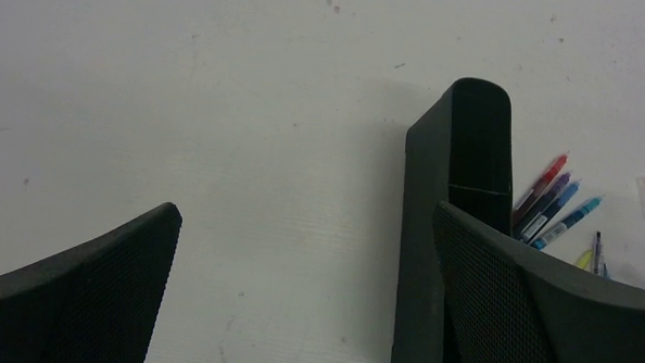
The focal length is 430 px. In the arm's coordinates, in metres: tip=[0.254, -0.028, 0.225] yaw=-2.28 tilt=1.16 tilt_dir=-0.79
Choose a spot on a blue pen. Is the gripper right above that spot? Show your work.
Blue pen: at (554, 233)
Where the gripper would land: (262, 270)
Offset right in the picture ≈ 0.277 m
Offset up in the picture ≈ 0.037 m
Picture right, in the arm's axes = (cos(yaw), sin(yaw)) = (cos(-2.28), sin(-2.28)) = (-0.651, -0.759)
Picture up, in the arm's axes = (-sin(yaw), cos(yaw)) = (0.759, -0.651)
Move = offset right × picture right + offset up × picture up = 0.277 × (-0.651, -0.759) + 0.037 × (0.759, -0.651) = (-0.152, -0.234) m
Goal = tip + move = (0.254, -0.028) + (-0.152, -0.234) = (0.102, -0.262) m
Length of the move = √((-0.152)² + (-0.234)²) = 0.279 m
Lined up (within 0.02 m)? 0.279 ≥ 0.02, so no
